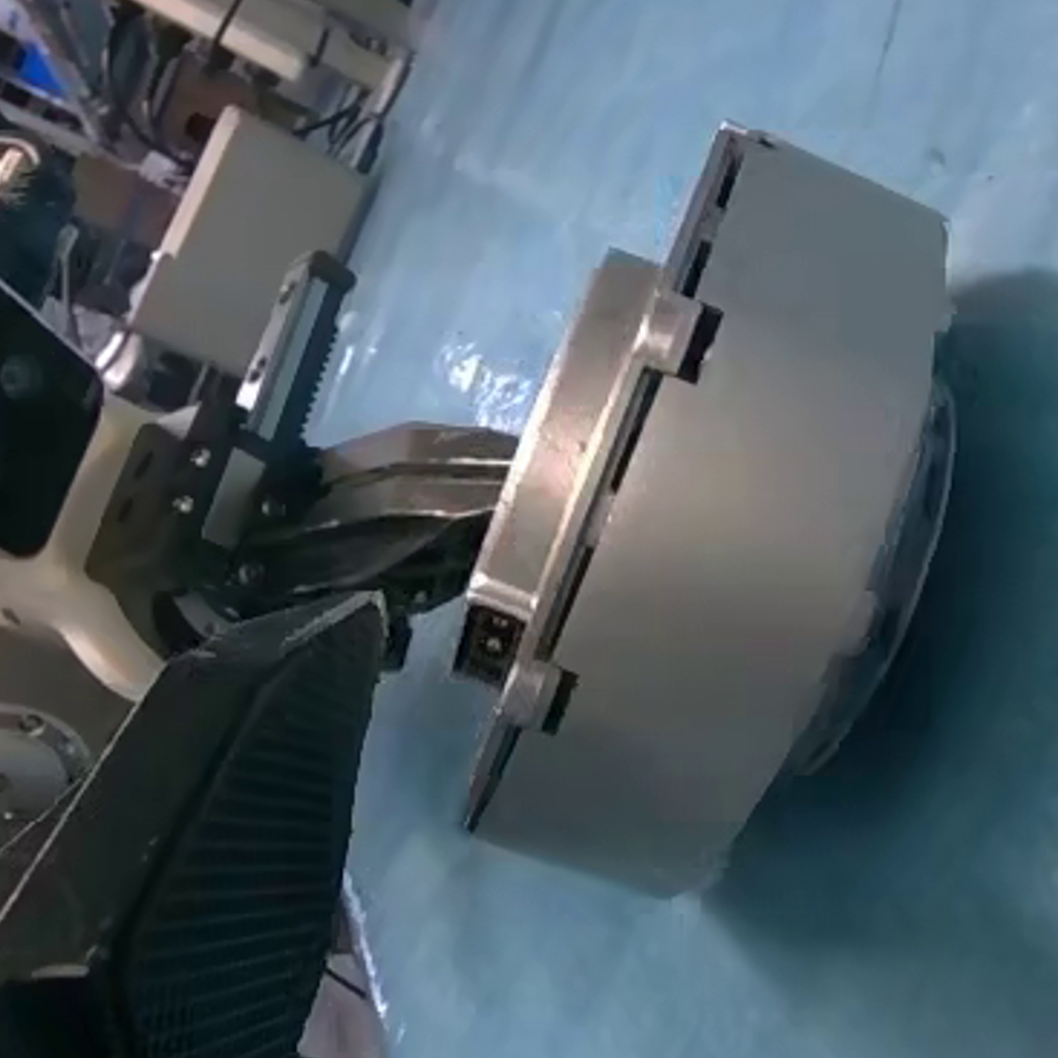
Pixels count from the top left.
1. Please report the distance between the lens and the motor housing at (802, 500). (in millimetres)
About 117 millimetres from the camera.
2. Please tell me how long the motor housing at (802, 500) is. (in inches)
Approximately 3.4 inches.
